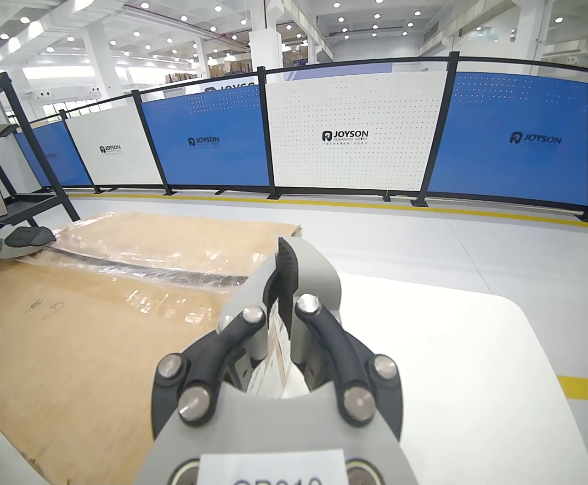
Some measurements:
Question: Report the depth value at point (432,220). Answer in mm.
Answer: It's 1773 mm away.

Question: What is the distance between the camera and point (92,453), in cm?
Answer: Roughly 9.3 cm.

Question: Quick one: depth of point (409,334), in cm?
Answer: 29.7 cm from the camera.

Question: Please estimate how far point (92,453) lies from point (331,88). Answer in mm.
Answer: About 2111 mm.

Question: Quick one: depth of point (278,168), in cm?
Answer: About 213.3 cm from the camera.

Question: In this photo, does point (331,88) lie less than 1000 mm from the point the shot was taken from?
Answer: Nope.

